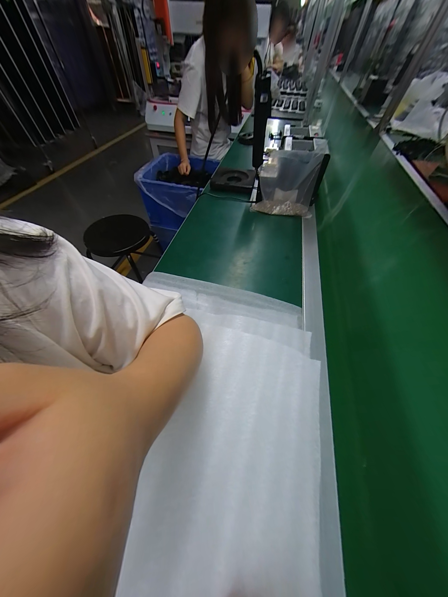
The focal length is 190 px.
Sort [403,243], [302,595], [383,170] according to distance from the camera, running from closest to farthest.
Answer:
[302,595] → [403,243] → [383,170]

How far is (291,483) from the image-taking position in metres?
0.230

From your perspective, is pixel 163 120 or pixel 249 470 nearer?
pixel 249 470

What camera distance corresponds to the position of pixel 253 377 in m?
0.297

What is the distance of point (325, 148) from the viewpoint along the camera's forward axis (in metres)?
0.487

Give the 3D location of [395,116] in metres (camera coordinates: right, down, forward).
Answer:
(1.037, -1.102, 1.137)

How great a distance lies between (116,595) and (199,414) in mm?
166

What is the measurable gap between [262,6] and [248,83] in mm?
946

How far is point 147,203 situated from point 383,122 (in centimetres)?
144.0

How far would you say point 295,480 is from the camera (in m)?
0.232

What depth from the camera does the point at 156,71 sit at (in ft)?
5.054

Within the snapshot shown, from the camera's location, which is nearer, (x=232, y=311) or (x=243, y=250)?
(x=232, y=311)

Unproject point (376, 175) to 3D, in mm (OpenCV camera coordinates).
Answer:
(1025, -825, 1267)

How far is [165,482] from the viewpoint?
0.227 m

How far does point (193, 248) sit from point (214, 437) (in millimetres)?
415

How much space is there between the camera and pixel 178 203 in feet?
3.456

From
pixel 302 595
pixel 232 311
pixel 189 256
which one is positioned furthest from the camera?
pixel 189 256

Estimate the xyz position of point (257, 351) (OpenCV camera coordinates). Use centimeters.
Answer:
(5.7, 9.0, 31.7)

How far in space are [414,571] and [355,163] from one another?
1951 mm

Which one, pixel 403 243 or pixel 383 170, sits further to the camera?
pixel 383 170

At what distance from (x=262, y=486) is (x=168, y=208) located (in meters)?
1.184

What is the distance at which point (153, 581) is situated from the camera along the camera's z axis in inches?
7.42

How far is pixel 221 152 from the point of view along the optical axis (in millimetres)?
1283
